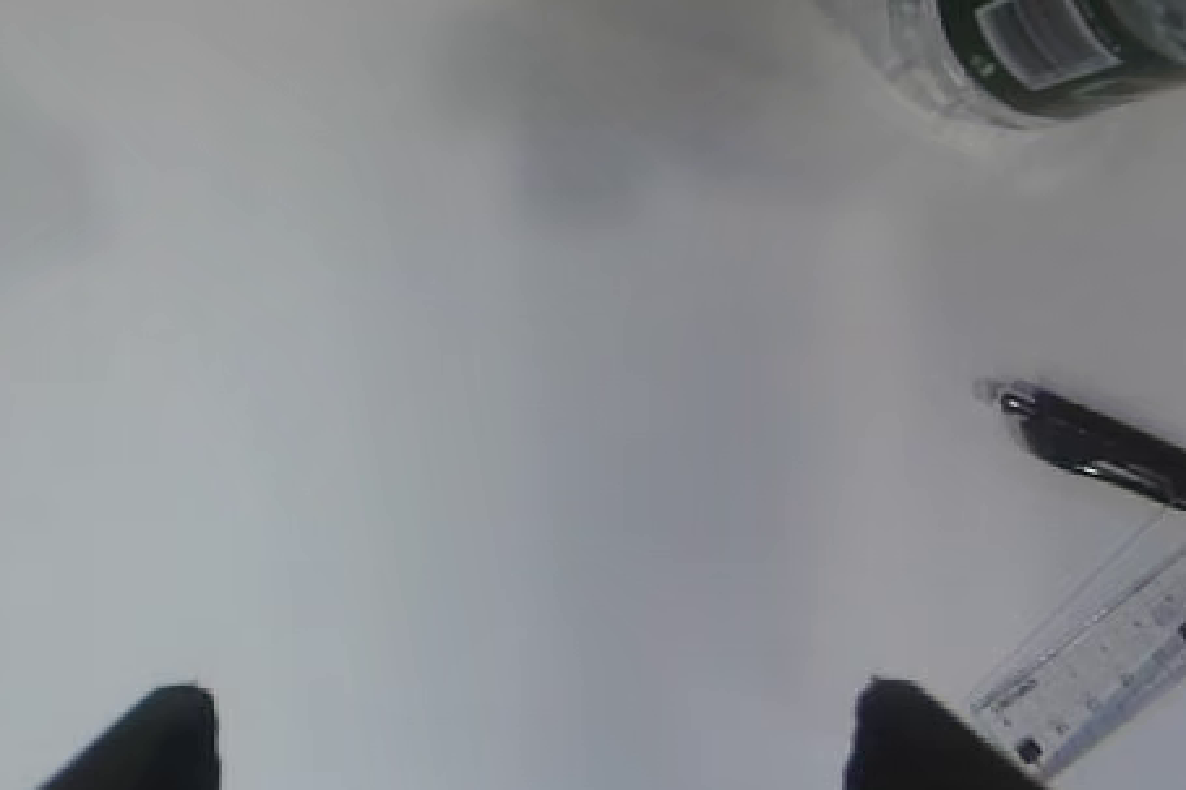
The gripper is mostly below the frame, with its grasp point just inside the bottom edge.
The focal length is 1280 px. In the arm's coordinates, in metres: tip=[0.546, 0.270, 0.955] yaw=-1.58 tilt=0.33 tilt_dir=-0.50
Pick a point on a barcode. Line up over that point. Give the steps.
Barcode: at (1041, 37)
Where the gripper would land: (400, 509)
Offset right in the picture ≈ 0.122 m
Offset up in the picture ≈ 0.099 m
Picture right, in the arm's axes = (cos(yaw), sin(yaw)) = (cos(-1.58), sin(-1.58)) = (-0.009, -1.000)
Picture up, in the arm's axes = (-sin(yaw), cos(yaw)) = (1.000, -0.009)
Move = offset right · picture right + offset up · picture up = 0.122 · (-0.009, -1.000) + 0.099 · (1.000, -0.009) = (0.098, -0.123) m
Goal = tip + move = (0.546, 0.270) + (0.098, -0.123) = (0.644, 0.147) m
Distance to move = √(0.098² + (-0.123)²) = 0.157 m
Lined up to begin with (within 0.02 m)? 0.157 ≥ 0.02, so no
